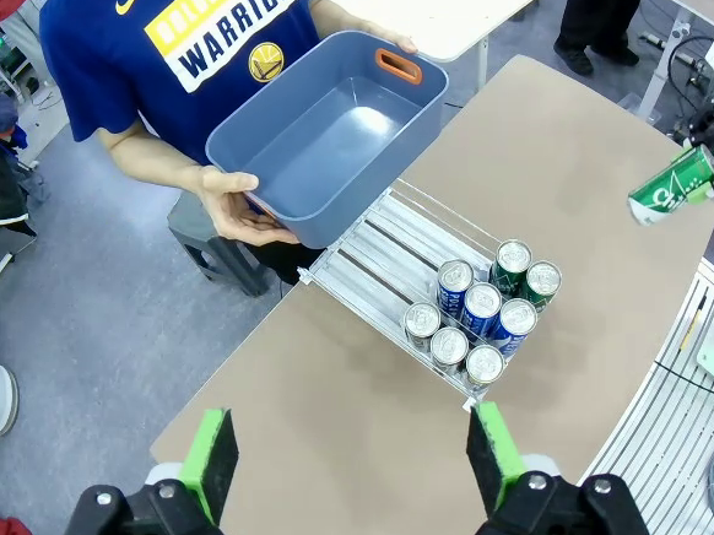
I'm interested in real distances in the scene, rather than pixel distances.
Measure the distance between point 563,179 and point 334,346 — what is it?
21.36 inches

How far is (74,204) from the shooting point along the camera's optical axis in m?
2.230

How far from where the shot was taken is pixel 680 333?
0.764m

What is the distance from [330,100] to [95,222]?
6.779ft

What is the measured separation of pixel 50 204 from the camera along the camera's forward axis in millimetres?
2273

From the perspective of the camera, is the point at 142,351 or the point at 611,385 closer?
the point at 611,385

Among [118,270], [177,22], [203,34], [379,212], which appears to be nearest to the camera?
[177,22]

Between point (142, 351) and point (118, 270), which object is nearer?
point (142, 351)

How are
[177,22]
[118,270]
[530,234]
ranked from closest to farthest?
[177,22]
[530,234]
[118,270]

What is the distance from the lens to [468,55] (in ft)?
7.153

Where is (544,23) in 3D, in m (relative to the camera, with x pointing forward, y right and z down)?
(2.244, 1.140, -1.487)

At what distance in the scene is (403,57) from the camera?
528 millimetres

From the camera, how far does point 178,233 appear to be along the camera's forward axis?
1.491 m

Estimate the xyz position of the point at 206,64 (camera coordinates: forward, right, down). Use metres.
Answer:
(0.550, -0.209, -0.285)

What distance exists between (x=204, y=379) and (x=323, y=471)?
46.17 inches

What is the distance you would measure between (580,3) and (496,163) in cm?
154.7

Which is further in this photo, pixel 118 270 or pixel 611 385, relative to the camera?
pixel 118 270

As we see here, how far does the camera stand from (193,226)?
4.865ft

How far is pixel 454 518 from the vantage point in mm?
601

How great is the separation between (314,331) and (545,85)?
746 mm

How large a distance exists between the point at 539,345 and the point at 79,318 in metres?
2.077

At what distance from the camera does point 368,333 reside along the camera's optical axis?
29.19 inches

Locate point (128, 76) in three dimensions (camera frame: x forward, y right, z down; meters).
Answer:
(0.519, -0.317, -0.267)
